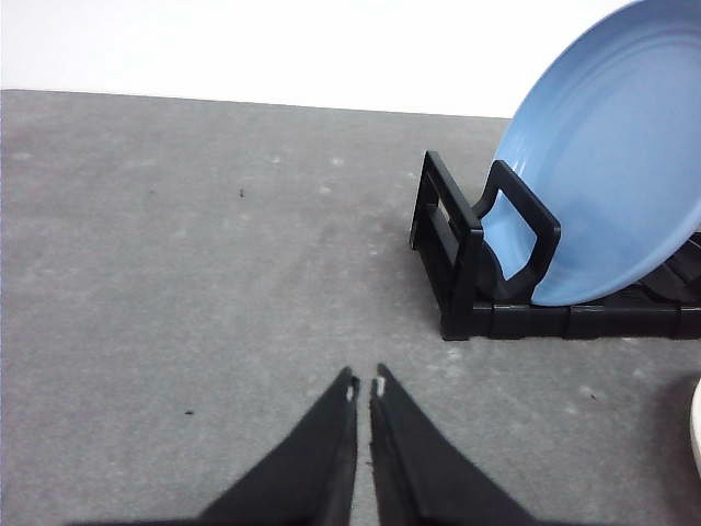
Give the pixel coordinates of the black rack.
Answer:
[460, 274]

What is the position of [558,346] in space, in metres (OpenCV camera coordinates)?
(0.124, 0.054, 0.321)

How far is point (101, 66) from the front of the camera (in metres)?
0.65

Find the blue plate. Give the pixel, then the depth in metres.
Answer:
(613, 164), 0.322 metres

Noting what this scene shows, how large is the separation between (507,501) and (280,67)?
0.68 m

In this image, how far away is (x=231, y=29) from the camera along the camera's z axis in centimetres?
64.0

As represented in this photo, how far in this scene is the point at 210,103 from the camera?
0.67m

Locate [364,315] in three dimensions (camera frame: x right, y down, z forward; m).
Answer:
(0.000, 0.035, 0.329)

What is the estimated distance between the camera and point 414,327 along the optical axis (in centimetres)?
32.3

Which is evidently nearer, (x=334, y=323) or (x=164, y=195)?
(x=334, y=323)

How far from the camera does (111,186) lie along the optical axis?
446 millimetres

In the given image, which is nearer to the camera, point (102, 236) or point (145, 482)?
point (145, 482)

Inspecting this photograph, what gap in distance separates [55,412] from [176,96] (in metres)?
0.54

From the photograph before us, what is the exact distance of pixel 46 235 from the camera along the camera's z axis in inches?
14.64

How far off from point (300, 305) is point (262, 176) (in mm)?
208

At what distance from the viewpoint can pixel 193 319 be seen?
1.016 ft

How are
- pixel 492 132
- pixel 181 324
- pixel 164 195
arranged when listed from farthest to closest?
pixel 492 132, pixel 164 195, pixel 181 324

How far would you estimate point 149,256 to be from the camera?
0.36 m

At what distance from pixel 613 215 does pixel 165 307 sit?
0.28m
